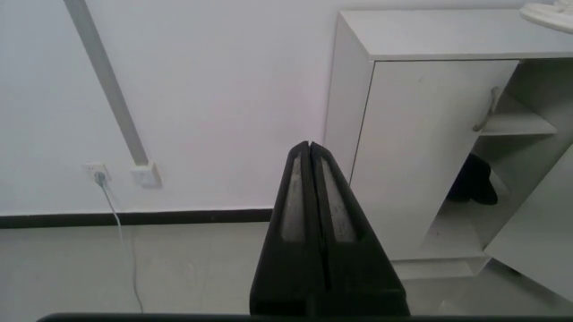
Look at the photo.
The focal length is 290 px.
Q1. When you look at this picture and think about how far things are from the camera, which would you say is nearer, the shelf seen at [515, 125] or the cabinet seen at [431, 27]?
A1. The nearer one is the cabinet.

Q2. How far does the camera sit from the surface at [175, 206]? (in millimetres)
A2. Depth: 973 mm.

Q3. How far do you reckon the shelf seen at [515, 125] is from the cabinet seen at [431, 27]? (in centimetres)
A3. Roughly 29.9 cm in a straight line.

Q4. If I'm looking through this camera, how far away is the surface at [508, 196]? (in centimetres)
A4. Approximately 72.9 cm.

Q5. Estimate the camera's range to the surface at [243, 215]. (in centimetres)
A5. Looks like 100.4 cm.

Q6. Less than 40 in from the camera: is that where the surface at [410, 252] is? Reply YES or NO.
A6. YES

